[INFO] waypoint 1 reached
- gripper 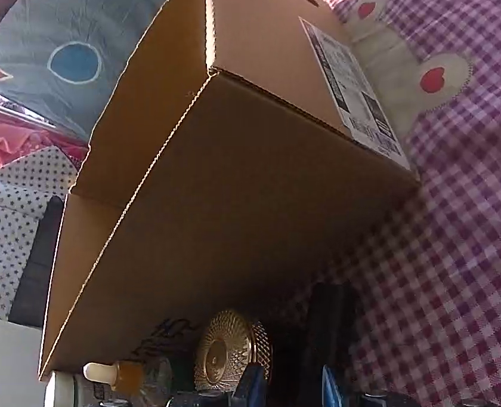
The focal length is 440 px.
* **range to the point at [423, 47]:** 21.6 cm
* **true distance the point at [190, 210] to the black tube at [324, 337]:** 7.8 cm
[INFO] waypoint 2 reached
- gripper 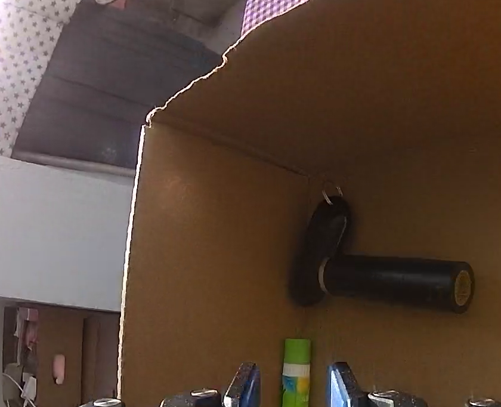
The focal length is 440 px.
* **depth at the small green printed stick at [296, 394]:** 22.6 cm
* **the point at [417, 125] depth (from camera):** 19.6 cm
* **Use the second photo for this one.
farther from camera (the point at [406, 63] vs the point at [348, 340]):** The point at [348, 340]
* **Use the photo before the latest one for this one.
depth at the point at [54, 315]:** 34.8 cm
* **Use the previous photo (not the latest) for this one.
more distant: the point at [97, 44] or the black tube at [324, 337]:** The point at [97, 44]
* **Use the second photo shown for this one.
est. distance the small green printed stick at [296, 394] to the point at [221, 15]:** 146.0 cm
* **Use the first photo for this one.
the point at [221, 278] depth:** 22.1 cm
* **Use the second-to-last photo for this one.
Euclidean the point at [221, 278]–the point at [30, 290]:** 109.0 cm
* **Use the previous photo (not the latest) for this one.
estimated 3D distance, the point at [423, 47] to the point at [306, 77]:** 8.6 cm
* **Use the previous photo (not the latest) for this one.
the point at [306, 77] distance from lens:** 17.7 cm
